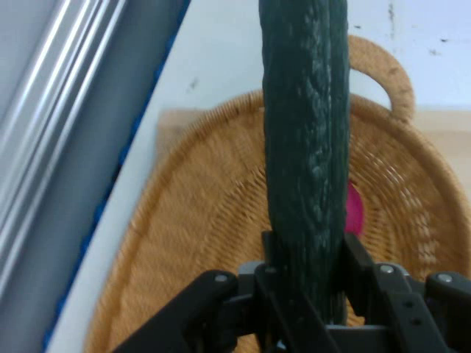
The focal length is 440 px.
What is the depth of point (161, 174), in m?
0.398
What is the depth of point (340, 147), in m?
0.149
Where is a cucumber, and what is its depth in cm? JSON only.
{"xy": [305, 51], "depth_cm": 13.9}
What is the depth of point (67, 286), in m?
0.500
